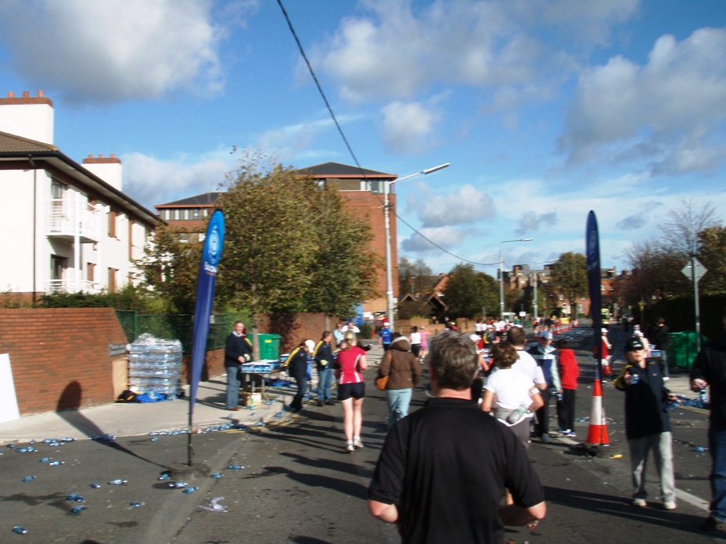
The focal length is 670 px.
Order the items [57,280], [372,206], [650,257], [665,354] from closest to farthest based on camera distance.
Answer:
[665,354] < [57,280] < [650,257] < [372,206]

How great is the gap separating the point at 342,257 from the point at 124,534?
24.2 metres

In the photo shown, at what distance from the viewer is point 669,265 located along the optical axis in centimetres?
3335

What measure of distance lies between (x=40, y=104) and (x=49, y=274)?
23.1 feet

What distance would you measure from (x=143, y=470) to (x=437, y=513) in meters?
6.84

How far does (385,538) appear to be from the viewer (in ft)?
19.0

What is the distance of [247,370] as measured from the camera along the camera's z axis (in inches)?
575

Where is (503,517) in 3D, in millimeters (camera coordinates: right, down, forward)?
(615, 1077, 2932)

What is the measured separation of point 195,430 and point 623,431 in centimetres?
742

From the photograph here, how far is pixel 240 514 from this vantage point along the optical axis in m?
6.53

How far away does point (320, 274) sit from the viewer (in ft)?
97.4

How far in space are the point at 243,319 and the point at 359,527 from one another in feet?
68.1

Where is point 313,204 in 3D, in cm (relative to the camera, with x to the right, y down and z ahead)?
(-250, -341, 3362)

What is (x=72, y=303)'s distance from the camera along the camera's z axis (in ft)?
60.6

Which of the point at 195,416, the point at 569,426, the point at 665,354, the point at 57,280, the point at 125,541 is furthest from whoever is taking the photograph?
the point at 57,280

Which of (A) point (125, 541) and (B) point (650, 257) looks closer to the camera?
(A) point (125, 541)

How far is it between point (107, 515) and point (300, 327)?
2908 centimetres

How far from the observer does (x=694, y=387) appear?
6107 mm

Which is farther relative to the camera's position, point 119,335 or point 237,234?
point 237,234

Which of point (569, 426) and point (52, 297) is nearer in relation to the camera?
point (569, 426)

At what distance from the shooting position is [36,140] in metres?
26.4

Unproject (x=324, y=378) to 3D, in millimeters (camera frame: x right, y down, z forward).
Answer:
(-917, 2524, 15874)

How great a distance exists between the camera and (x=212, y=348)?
73.3ft
